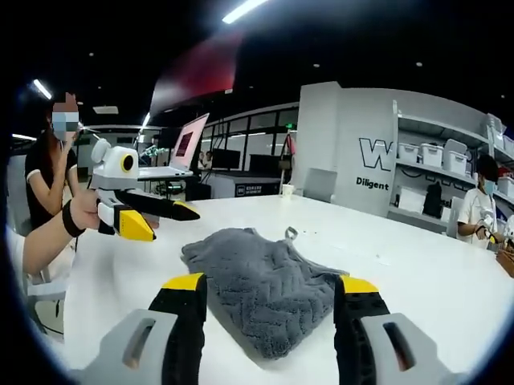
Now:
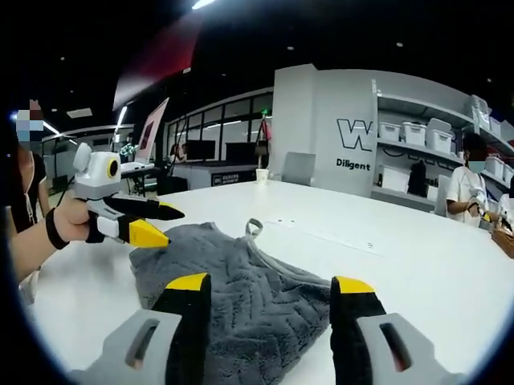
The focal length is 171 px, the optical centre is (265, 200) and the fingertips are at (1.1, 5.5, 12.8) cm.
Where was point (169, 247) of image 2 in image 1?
[222, 244]
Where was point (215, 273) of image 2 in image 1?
[263, 263]
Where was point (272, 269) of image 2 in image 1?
[304, 263]
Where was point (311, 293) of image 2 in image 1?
[332, 279]
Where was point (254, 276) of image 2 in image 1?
[293, 265]
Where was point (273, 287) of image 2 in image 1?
[304, 274]
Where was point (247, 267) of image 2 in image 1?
[288, 260]
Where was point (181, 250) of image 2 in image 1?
[233, 248]
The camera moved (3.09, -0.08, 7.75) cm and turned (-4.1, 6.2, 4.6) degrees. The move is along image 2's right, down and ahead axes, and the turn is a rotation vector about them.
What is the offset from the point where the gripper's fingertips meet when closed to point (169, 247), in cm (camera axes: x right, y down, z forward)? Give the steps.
Same point in image 1: (222, 244)
Lens distortion: too large to triangulate
Depth ~ 17.1 cm
Right of the camera ~ -11.2 cm
Down from the camera ~ 5.5 cm
Offset = (right, down, depth) - fingertips = (-11.2, 5.5, 17.1) - (1.1, 5.5, 12.8) = (-12.3, 0.0, 4.3) cm
Between the fingers? no
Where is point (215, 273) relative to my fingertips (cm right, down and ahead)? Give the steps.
Same point in image 1: (263, 263)
Lens distortion: too large to triangulate
Depth ~ 15.4 cm
Right of the camera ~ -5.0 cm
Down from the camera ~ 7.3 cm
Offset = (right, down, depth) - fingertips = (-5.0, 7.3, 15.4) - (1.1, 5.5, 12.8) = (-6.1, 1.8, 2.6) cm
Between the fingers? no
